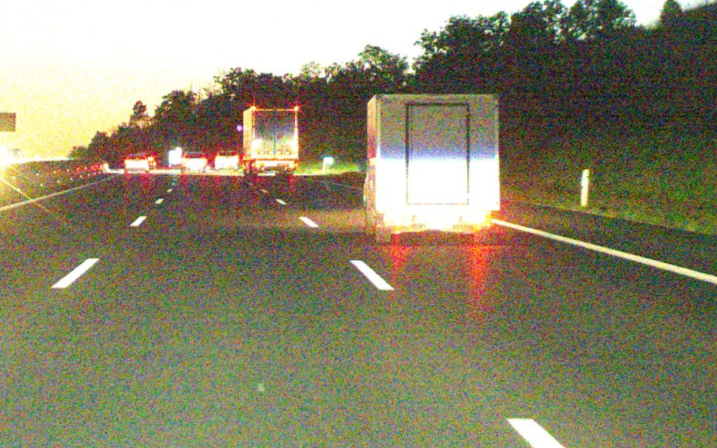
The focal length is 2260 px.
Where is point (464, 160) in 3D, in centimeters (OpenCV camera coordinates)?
(160, -95, 3398)

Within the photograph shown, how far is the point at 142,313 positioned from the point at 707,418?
813cm

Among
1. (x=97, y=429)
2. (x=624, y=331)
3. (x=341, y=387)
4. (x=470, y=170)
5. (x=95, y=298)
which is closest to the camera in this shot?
(x=97, y=429)

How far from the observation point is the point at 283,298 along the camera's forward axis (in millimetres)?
22527

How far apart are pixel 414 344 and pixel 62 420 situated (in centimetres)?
560

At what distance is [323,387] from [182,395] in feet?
3.28

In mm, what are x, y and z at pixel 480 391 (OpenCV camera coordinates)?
(767, 1043, 14283)

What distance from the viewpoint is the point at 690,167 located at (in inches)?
2493

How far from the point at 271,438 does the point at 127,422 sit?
1.12 metres

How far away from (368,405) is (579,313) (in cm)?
712

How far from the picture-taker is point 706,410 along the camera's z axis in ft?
43.8

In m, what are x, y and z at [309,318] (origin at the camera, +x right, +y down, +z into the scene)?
(-0.43, 0.83, 19.87)

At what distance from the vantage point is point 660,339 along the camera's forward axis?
705 inches

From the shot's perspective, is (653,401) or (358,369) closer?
(653,401)

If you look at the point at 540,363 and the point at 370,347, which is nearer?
the point at 540,363

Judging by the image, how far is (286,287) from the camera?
80.0ft

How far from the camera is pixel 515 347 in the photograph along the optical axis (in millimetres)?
17299

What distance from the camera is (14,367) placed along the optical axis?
1558cm

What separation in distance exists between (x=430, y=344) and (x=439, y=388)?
334 cm

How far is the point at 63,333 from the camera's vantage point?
1862 centimetres

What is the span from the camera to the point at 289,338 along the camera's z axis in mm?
17810

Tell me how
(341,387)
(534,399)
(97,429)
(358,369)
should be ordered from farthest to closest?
(358,369) → (341,387) → (534,399) → (97,429)

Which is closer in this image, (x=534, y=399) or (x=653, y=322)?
(x=534, y=399)
